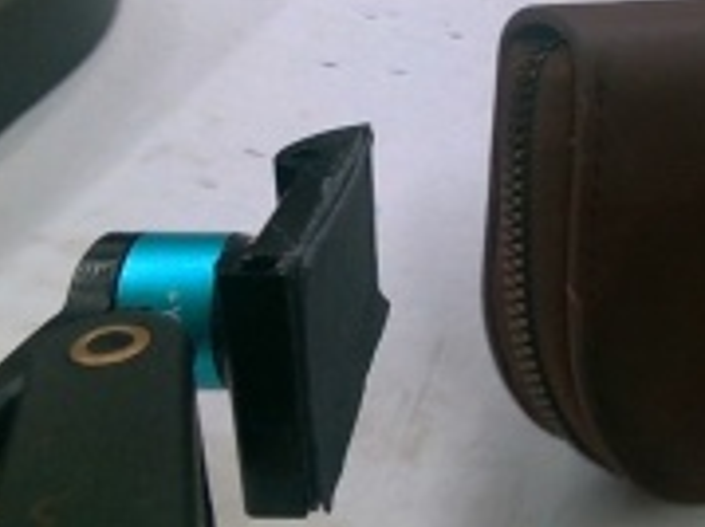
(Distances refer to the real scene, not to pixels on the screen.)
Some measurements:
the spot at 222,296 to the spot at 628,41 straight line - 73 millimeters
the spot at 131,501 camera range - 58 millimeters
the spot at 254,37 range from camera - 245 millimeters
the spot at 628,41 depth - 118 millimeters
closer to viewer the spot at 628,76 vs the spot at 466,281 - the spot at 628,76
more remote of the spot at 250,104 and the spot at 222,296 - the spot at 250,104
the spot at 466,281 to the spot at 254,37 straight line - 102 millimeters
